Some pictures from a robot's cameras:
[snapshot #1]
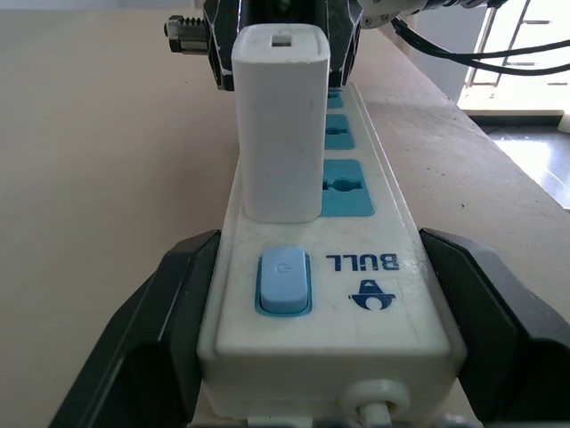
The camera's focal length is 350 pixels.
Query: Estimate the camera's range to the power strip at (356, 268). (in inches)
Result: Roughly 3.5 in.
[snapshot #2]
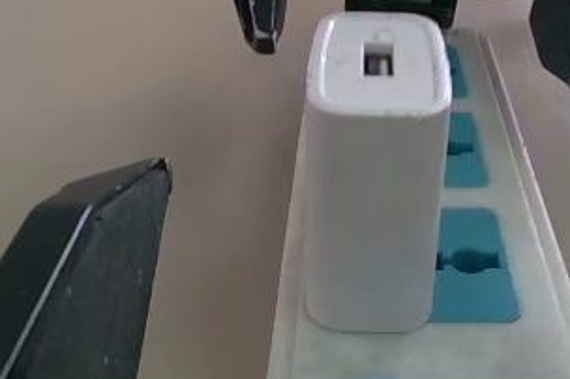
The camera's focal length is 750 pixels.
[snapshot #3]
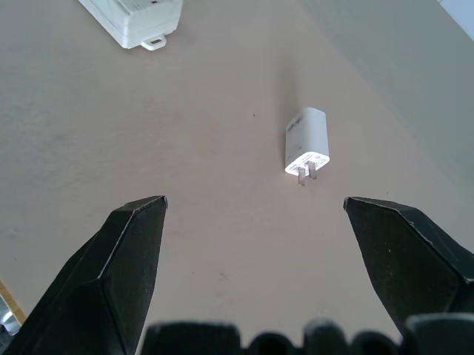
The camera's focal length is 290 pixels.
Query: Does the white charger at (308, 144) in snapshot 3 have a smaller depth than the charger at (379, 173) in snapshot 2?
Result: No.
